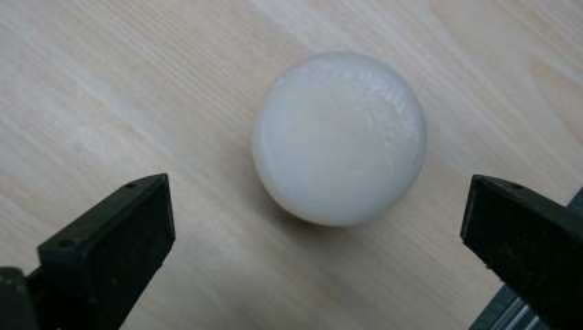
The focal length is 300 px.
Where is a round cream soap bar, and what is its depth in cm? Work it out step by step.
Location: (341, 132)
Edges: (253, 138), (425, 138)
Span in pixels = 425 - 253 = 172 px
Physical span ~ 6.2 cm
Distance from the camera = focal length * physical span / span in pixels = 300 * 6.2 / 172 = 10.8 cm
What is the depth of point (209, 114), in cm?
14.0
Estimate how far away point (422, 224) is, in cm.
14.4
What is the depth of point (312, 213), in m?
0.106
